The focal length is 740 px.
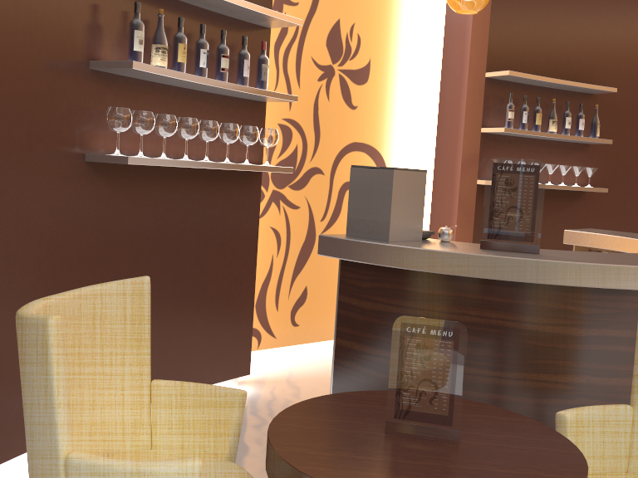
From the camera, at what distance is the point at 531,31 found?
20.1ft

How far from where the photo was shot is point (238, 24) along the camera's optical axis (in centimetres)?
423

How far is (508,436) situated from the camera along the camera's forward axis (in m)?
2.13

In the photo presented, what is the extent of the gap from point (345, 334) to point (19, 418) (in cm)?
147

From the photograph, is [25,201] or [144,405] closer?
[144,405]

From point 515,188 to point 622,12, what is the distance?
165 inches

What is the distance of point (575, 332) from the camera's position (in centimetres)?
308

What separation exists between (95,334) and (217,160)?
203cm

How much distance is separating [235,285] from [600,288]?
7.14 ft

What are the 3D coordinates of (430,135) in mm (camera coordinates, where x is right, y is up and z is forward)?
(1020, 944, 6685)

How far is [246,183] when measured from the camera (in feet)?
14.5

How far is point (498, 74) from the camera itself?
578 cm

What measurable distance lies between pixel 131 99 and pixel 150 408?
1.74 metres

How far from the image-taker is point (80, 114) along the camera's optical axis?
131 inches

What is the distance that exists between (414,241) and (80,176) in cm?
157

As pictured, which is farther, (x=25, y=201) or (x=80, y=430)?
(x=25, y=201)

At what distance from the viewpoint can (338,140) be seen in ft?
19.5

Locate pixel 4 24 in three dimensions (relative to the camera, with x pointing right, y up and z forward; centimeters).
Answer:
(-123, 84, 287)

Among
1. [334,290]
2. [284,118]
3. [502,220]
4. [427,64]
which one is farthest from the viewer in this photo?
[427,64]

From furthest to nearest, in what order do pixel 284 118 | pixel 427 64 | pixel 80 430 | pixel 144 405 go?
1. pixel 427 64
2. pixel 284 118
3. pixel 144 405
4. pixel 80 430

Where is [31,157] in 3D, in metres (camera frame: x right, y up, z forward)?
(-1.20, 0.34, 3.08)

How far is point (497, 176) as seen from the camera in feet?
10.7

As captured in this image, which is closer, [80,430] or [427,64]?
[80,430]
